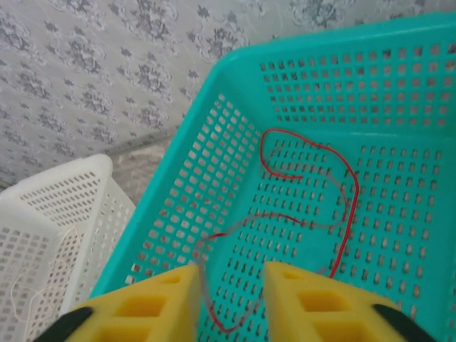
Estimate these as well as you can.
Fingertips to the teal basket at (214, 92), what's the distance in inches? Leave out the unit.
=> 9
